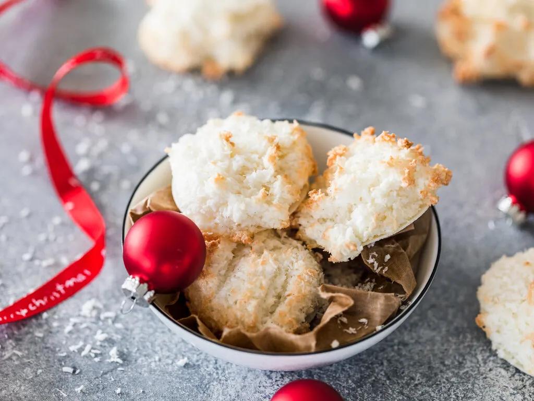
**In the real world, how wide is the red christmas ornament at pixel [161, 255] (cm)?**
3.0cm

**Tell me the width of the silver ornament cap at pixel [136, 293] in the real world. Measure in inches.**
0.5in

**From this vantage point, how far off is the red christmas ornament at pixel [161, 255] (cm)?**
32.5cm

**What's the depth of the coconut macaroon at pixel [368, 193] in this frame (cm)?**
33.8cm

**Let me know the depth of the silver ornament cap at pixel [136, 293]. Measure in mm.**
325mm

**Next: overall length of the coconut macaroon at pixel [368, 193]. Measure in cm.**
5.6cm

